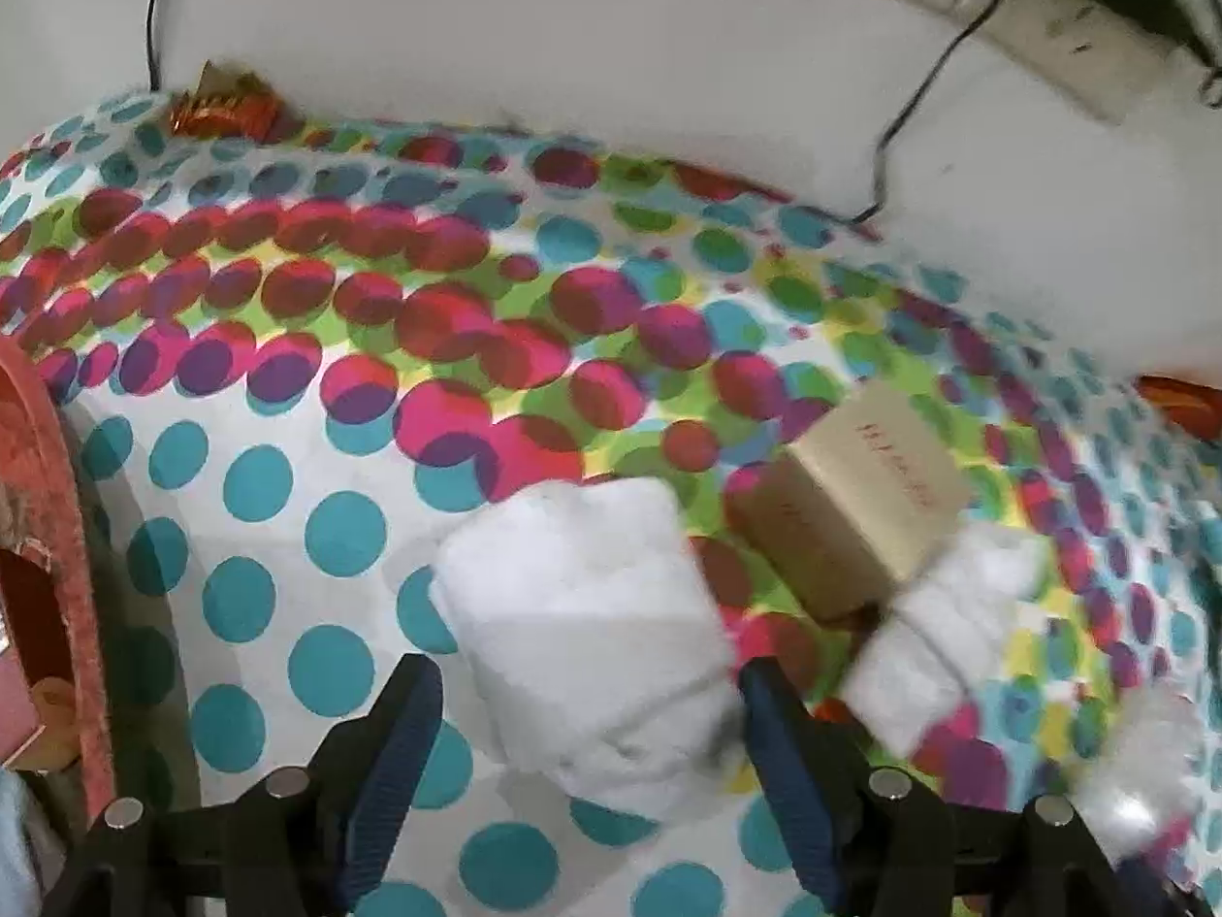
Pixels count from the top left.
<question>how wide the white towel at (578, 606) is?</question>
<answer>4.9cm.</answer>
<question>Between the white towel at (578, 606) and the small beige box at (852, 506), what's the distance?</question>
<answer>7.0cm.</answer>
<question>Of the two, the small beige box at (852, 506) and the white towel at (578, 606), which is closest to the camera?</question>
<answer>The white towel.</answer>
